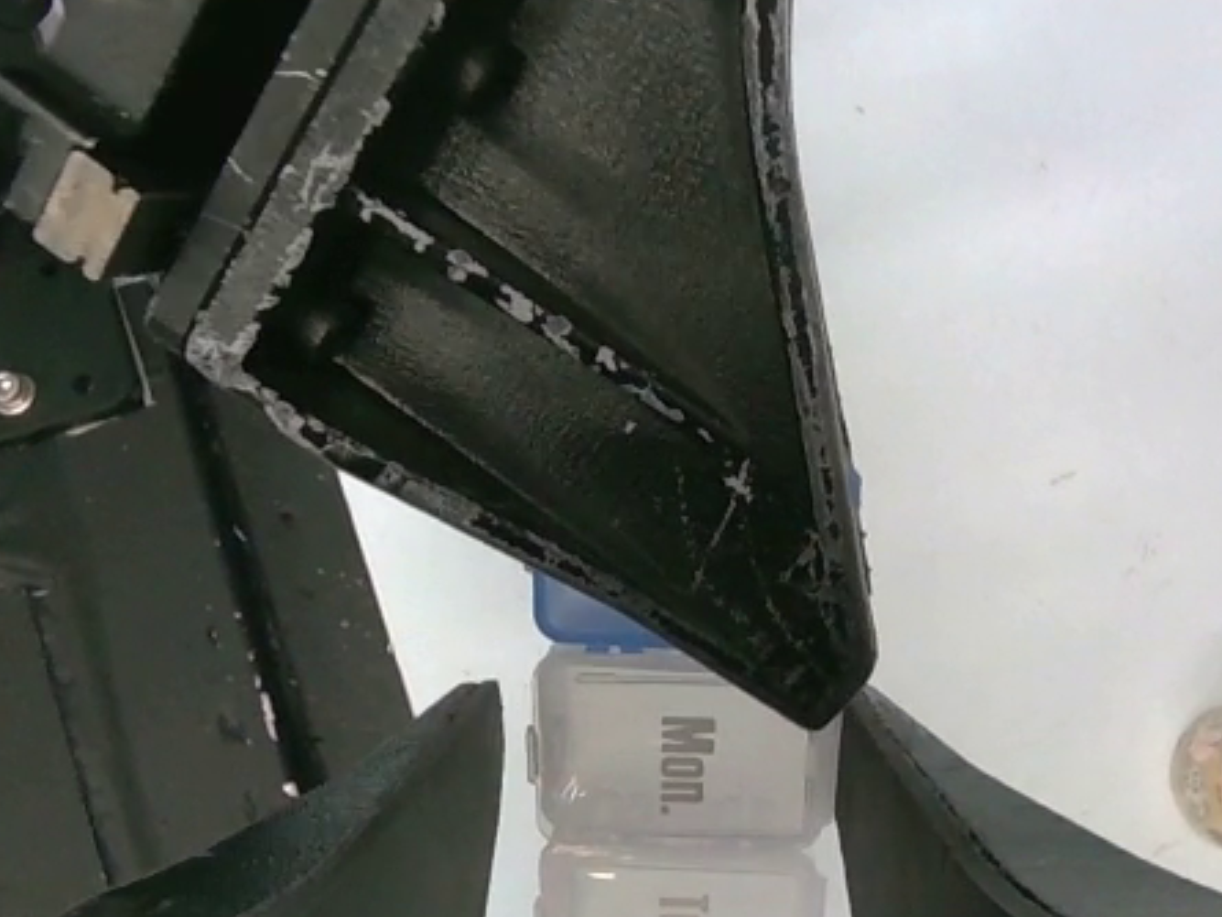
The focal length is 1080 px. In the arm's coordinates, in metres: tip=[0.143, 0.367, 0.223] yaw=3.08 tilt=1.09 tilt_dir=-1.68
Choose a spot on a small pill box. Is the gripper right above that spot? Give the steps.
Small pill box: pixel (685, 825)
Spot straight below the gripper: (662, 701)
Offset right in the image ≈ 0.004 m
Offset up in the image ≈ -0.017 m
Image right, in the arm's axes = (cos(yaw), sin(yaw)) = (cos(3.08), sin(3.08)) = (-0.998, 0.062)
Image up, in the arm's axes = (-sin(yaw), cos(yaw)) = (-0.062, -0.998)
Move = offset right · image right + offset up · image up = 0.004 · (-0.998, 0.062) + (-0.017) · (-0.062, -0.998) = (-0.003, 0.017) m
Goal = tip + move = (0.143, 0.367) + (-0.003, 0.017) = (0.140, 0.384) m
Length of the move = √((-0.003)² + 0.017²) = 0.017 m
Lined up (within 0.02 m)? 0.017 < 0.02, so yes
